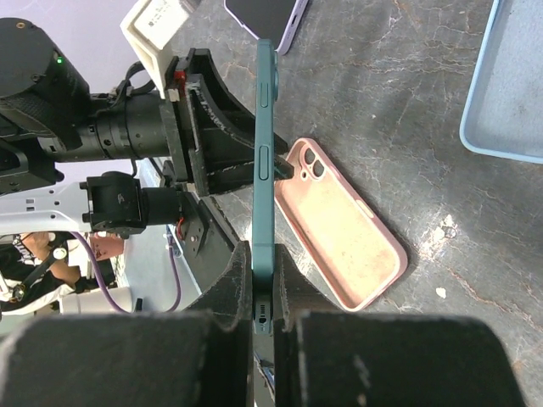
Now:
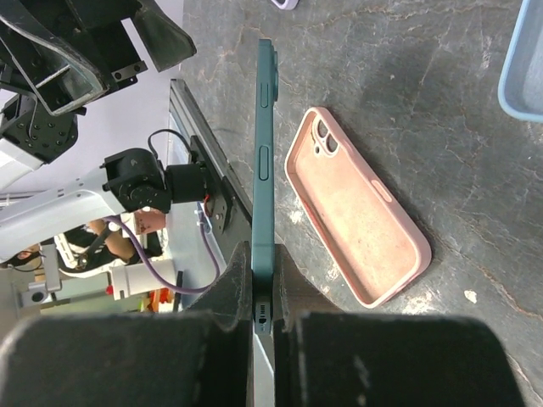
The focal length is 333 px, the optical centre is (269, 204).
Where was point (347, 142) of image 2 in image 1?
[333, 167]
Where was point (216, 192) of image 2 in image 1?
[192, 214]
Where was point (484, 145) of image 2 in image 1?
[449, 172]
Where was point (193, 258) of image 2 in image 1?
[157, 283]
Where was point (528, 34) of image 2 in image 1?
[477, 93]
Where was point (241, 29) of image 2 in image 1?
[228, 66]
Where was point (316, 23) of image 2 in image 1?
[305, 68]
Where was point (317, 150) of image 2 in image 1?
[304, 175]
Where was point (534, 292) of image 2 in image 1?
[489, 284]
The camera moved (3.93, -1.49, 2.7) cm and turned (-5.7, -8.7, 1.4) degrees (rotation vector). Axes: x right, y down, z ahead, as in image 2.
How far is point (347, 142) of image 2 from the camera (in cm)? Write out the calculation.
In image 1: (333, 167)
Lens distortion: small
With the camera's turn undone = (333, 167) rotated by (5.7, 8.7, -1.4) degrees = (388, 128)
Shift in x = 388 − 347 = 41 px
Pixels from centre = 388 − 269 = 119 px
Depth = (focal length × move right − pixels from centre × move ahead) / shift = (333 × 3.93 − 119 × 2.7) / 41 = (1308.69 − 321.3) / 41 = 987.39 / 41 = 24.1 cm
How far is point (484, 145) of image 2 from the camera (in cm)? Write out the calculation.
In image 1: (449, 172)
Lens distortion: small
With the camera's turn undone = (449, 172) rotated by (5.7, 8.7, -1.4) degrees = (523, 127)
Shift in x = 523 − 484 = 39 px
Pixels from centre = 523 − 269 = 254 px
Depth = (focal length × move right − pixels from centre × move ahead) / shift = (333 × 3.93 − 254 × 2.7) / 39 = (1308.69 − 685.8) / 39 = 622.89 / 39 = 16.0 cm
